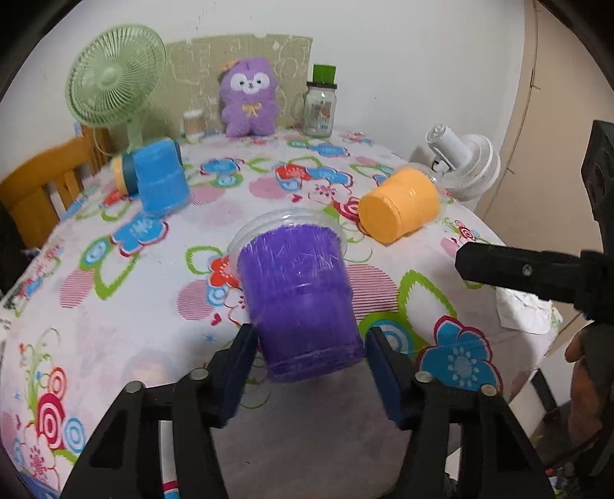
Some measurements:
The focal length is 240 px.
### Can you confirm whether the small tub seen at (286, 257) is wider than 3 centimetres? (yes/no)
Yes.

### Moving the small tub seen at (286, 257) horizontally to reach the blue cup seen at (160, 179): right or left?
Left.

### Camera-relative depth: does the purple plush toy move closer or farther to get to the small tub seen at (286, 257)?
Closer.

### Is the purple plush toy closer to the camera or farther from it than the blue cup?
Farther.

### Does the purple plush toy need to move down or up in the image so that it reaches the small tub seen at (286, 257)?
Down.

